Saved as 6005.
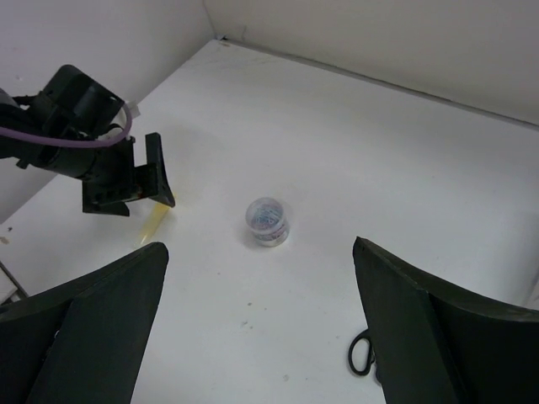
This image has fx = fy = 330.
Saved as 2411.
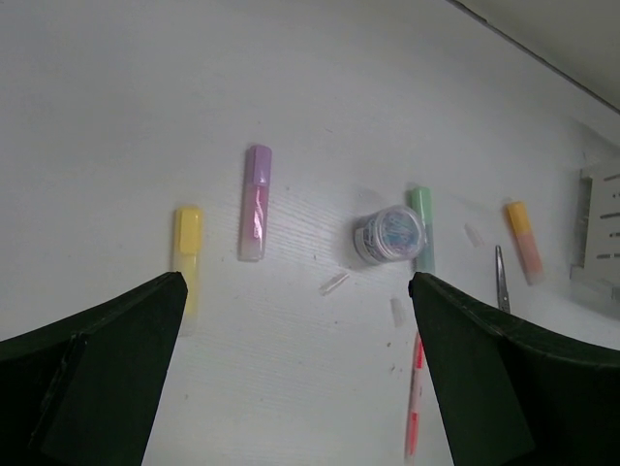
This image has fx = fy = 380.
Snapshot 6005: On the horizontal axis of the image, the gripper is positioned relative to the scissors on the left.
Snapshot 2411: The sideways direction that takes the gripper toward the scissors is right.
